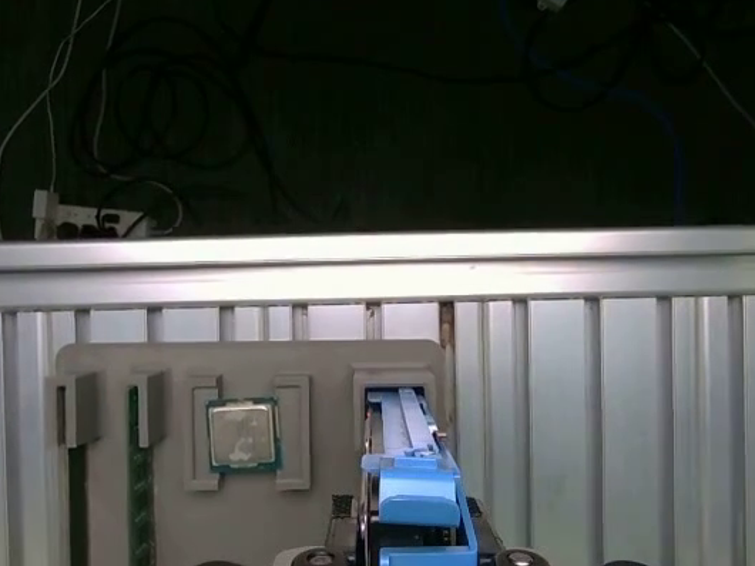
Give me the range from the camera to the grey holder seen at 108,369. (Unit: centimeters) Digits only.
29.8
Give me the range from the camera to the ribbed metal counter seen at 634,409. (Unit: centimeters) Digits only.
31.0
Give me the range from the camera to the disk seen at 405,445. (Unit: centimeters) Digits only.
17.7
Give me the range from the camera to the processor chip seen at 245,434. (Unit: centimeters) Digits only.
28.7
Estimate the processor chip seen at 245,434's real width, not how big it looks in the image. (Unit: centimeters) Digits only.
3.7
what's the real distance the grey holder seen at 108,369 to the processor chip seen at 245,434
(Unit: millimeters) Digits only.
82
